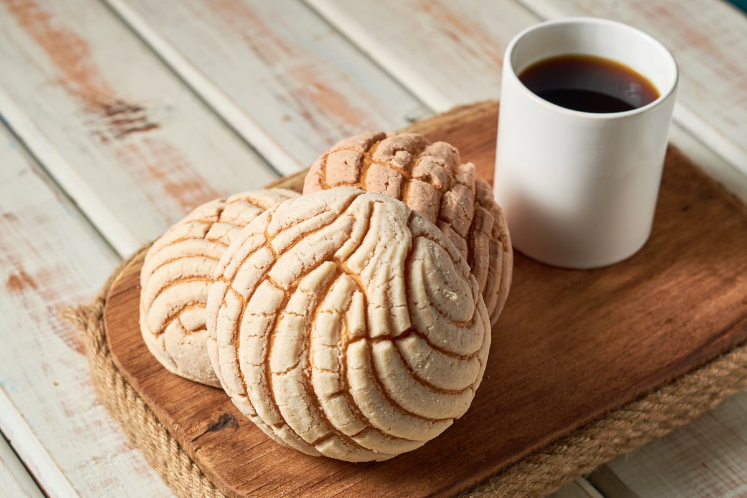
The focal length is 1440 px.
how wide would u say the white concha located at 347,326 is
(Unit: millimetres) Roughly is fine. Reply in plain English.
The white concha located at 347,326 is roughly 116 mm across.
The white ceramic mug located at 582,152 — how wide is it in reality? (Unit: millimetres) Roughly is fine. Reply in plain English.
The span of the white ceramic mug located at 582,152 from edge to edge is 80 mm.
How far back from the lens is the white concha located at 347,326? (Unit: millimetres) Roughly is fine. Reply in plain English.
The distance from the camera to the white concha located at 347,326 is 578 mm.
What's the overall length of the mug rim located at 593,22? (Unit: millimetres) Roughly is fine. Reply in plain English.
The span of the mug rim located at 593,22 along its longest direction is 83 mm.
